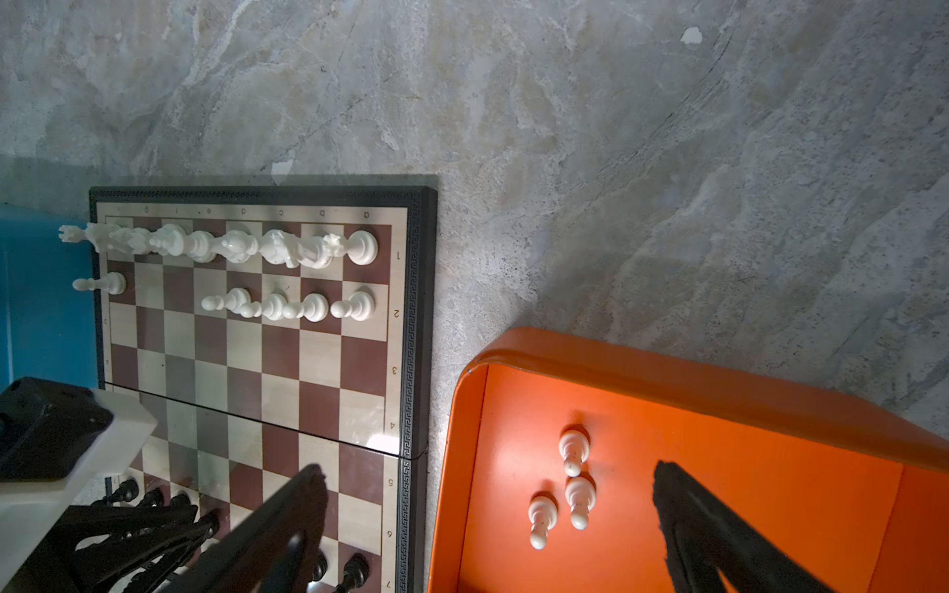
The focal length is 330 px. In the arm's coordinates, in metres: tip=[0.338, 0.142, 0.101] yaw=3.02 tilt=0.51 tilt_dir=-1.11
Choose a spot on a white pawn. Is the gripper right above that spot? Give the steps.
White pawn: pixel (541, 511)
Going straight down, the gripper lands at: (532, 382)
Gap right in the image ≈ 0.006 m
Gap up in the image ≈ -0.062 m
Image right, in the arm's axes = (cos(yaw), sin(yaw)) = (cos(3.02), sin(3.02)) = (-0.993, 0.121)
Image up, in the arm's axes = (-sin(yaw), cos(yaw)) = (-0.121, -0.993)
Move = gap right × image right + gap up × image up = 0.006 × (-0.993, 0.121) + (-0.062) × (-0.121, -0.993) = (0.002, 0.062) m
New position = tip + move = (0.338, 0.142) + (0.002, 0.062) = (0.340, 0.204) m
Distance to move = √(0.002² + 0.062²) = 0.062 m
Lined up (within 0.02 m)? 0.062 ≥ 0.02, so no
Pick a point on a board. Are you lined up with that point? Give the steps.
Board: pixel (265, 396)
Going straight down, the gripper lands at: (532, 382)
Gap right in the image ≈ -0.176 m
Gap up in the image ≈ -0.019 m
Image right, in the arm's axes = (cos(yaw), sin(yaw)) = (cos(3.02), sin(3.02)) = (-0.993, 0.121)
Image up, in the arm's axes = (-sin(yaw), cos(yaw)) = (-0.121, -0.993)
Move = gap right × image right + gap up × image up = -0.176 × (-0.993, 0.121) + (-0.019) × (-0.121, -0.993) = (0.177, -0.002) m
New position = tip + move = (0.338, 0.142) + (0.177, -0.002) = (0.515, 0.140) m
Distance to move = √(0.177² + (-0.002)²) = 0.177 m
Lined up (within 0.02 m)? 0.177 ≥ 0.02, so no
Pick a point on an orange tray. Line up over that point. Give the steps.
Orange tray: pixel (825, 470)
Going straight down, the gripper lands at: (532, 382)
Gap right in the image ≈ 0.129 m
Gap up in the image ≈ -0.027 m
Image right, in the arm's axes = (cos(yaw), sin(yaw)) = (cos(3.02), sin(3.02)) = (-0.993, 0.121)
Image up, in the arm's axes = (-sin(yaw), cos(yaw)) = (-0.121, -0.993)
Move = gap right × image right + gap up × image up = 0.129 × (-0.993, 0.121) + (-0.027) × (-0.121, -0.993) = (-0.125, 0.042) m
New position = tip + move = (0.338, 0.142) + (-0.125, 0.042) = (0.213, 0.184) m
Distance to move = √((-0.125)² + 0.042²) = 0.132 m
Already lined up (within 0.02 m)? 0.132 ≥ 0.02, so no
